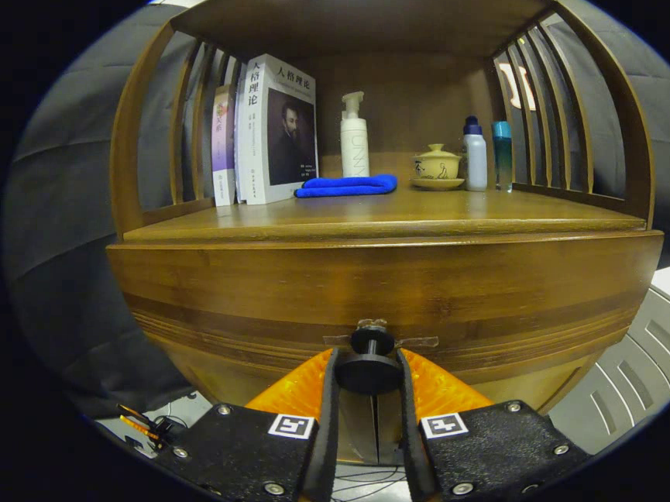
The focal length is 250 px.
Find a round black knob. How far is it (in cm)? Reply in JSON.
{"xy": [369, 371], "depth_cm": 11.6}
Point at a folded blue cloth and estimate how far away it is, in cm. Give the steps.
Position in the image: (348, 186)
Edge pixels: (297, 189), (397, 183)
Span in pixels = sqrt((397 - 297)^2 + (189 - 183)^2) = 100 px
Actual span: about 14.2 cm
Depth = focal length * actual span / span in pixels = 250 * 14.2 / 100 = 35.5 cm
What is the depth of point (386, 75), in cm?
41.2
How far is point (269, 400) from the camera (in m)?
0.081
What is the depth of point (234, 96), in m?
0.294
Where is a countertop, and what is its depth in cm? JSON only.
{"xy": [452, 218], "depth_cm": 14.9}
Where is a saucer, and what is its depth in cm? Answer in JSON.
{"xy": [438, 183], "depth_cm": 35.6}
